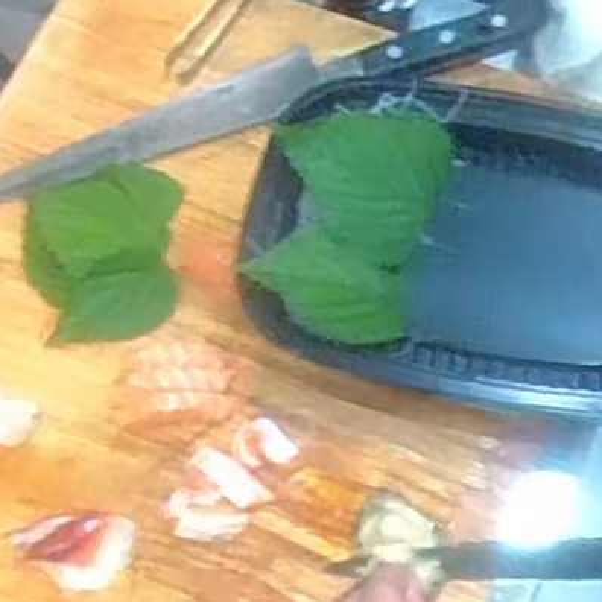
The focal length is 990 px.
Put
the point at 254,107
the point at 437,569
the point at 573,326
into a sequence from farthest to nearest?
the point at 254,107 > the point at 573,326 > the point at 437,569

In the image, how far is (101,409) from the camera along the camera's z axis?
53.9 centimetres

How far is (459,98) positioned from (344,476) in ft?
0.722

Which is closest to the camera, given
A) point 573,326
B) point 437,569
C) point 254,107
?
point 437,569

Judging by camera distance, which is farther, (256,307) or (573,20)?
(573,20)

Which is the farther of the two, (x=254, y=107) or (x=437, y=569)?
(x=254, y=107)

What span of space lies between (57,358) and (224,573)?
151 mm

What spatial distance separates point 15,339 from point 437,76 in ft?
0.921

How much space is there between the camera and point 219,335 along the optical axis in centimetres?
54.8

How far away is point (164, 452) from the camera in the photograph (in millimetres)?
526

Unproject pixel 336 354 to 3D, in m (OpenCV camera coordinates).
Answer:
(0.019, 0.028, 0.517)

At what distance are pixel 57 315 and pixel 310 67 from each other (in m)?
0.205

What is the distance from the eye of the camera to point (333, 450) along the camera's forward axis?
0.518 m

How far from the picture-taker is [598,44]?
2.094 feet

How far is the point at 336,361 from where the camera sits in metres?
0.517

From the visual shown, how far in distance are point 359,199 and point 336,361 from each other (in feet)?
0.308

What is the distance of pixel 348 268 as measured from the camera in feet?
1.759

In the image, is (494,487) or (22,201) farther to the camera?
(22,201)

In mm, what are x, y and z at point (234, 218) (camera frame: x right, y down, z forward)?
(-37, -47, 573)

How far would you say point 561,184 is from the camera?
55.4cm

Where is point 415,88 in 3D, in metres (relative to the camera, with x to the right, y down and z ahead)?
(0.064, -0.119, 0.556)

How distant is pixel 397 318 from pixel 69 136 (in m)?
0.228

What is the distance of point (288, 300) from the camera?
521 mm
